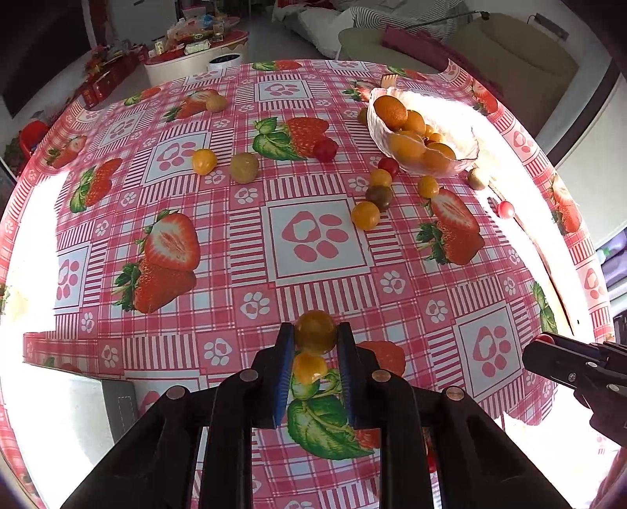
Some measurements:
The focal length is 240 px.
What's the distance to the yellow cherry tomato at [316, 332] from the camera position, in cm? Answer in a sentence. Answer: The distance between the lens and the yellow cherry tomato at [316, 332] is 11 centimeters.
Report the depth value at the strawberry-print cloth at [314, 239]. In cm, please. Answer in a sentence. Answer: Along the camera's viewing axis, the strawberry-print cloth at [314, 239] is 18 centimeters out.
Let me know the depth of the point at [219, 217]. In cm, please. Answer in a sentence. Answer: The estimated depth of the point at [219, 217] from the camera is 18 centimeters.
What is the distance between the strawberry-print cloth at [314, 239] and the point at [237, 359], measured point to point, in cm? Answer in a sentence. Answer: Measured point to point, the strawberry-print cloth at [314, 239] and the point at [237, 359] are 10 centimeters apart.
